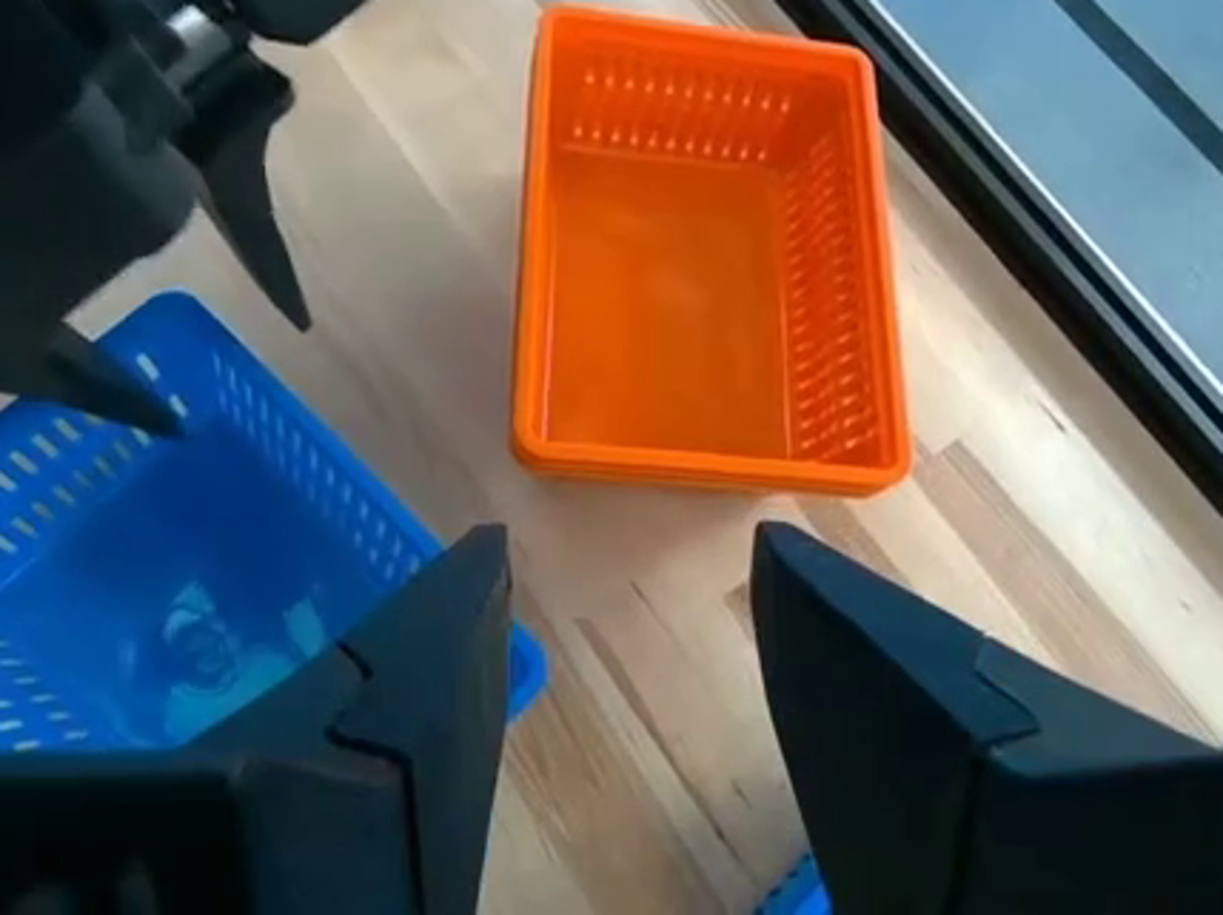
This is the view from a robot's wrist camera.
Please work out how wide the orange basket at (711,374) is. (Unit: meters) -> 0.114 meters
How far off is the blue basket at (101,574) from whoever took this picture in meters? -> 0.284 meters
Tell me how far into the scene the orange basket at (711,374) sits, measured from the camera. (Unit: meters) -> 0.336 meters
